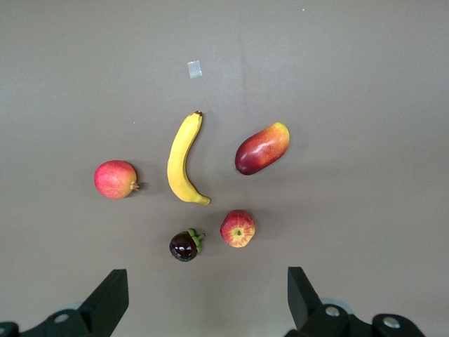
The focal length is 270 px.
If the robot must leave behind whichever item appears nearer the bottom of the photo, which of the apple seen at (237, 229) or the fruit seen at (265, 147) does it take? the fruit
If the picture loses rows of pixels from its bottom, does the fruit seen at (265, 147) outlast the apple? yes
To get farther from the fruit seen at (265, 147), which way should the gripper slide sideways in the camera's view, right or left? left
